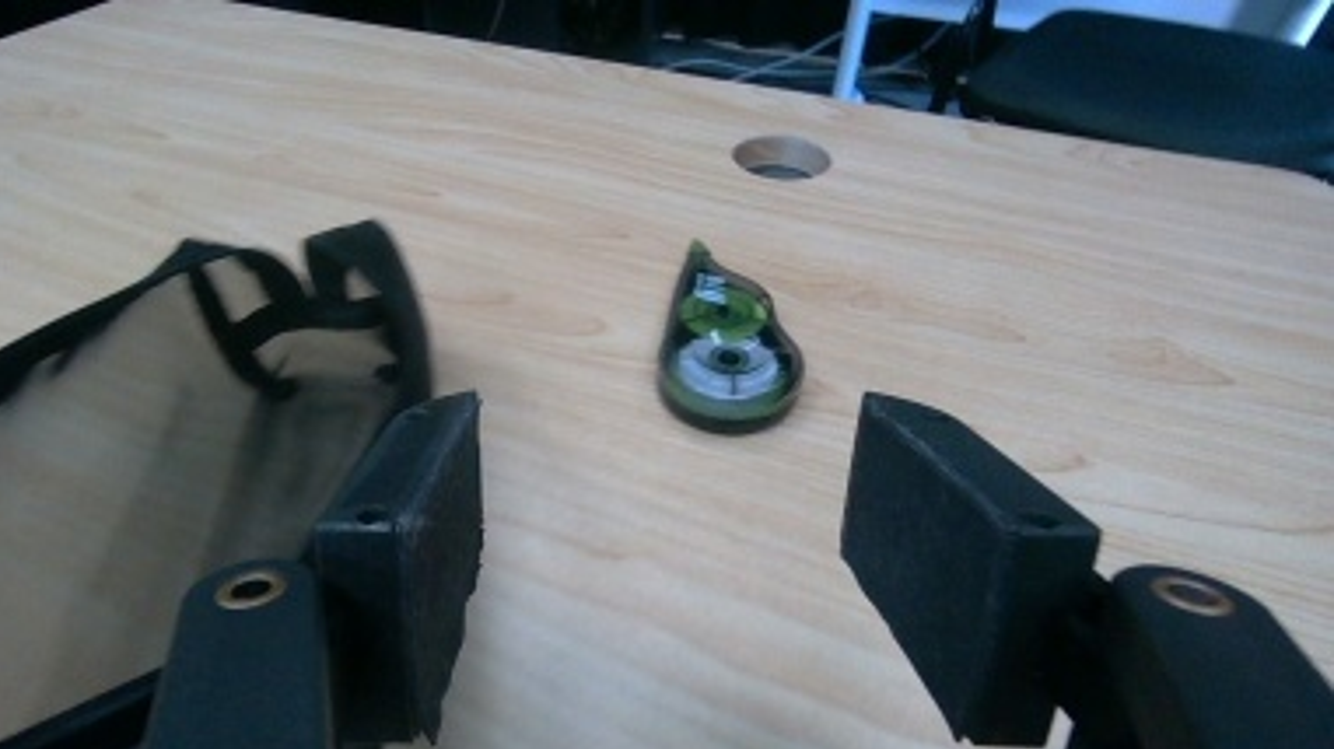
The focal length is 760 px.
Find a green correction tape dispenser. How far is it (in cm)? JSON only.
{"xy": [730, 355], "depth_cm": 25.7}
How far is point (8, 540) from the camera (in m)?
0.224
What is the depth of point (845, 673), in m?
0.191
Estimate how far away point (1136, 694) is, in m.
0.060
